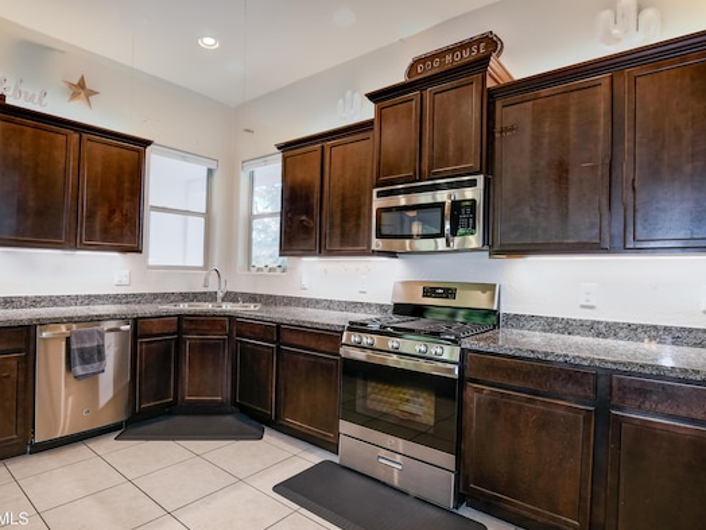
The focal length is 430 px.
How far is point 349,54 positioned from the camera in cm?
366

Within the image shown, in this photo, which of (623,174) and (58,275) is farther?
(58,275)

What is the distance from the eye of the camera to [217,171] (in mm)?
4561

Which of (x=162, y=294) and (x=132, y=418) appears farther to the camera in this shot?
(x=162, y=294)

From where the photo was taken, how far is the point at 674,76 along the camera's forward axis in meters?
2.11

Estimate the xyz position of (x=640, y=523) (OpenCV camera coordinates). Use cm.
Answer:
(117, 106, 187)

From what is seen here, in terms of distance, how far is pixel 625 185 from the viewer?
2202 mm

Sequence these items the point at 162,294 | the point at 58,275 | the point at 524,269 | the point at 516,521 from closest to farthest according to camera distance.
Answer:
the point at 516,521 → the point at 524,269 → the point at 58,275 → the point at 162,294

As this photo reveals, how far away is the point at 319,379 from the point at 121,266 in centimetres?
215

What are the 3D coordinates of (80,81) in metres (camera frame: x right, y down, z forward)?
(-2.30, -1.54, 3.46)

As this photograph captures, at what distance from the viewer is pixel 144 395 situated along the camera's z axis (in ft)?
10.5

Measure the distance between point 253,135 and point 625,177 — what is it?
11.3 ft

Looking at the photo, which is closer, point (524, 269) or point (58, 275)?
point (524, 269)

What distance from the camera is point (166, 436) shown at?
3.05m

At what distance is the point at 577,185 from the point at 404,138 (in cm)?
109

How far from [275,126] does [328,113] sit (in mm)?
686

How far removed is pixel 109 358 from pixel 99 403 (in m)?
0.32

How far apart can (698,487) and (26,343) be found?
11.4 ft

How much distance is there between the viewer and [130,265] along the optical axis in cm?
379

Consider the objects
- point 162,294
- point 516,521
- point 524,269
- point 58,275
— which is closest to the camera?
point 516,521

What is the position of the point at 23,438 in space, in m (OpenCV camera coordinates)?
(-2.08, 1.09, 2.61)

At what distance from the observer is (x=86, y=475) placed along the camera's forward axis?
8.08ft

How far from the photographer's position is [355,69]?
373 centimetres
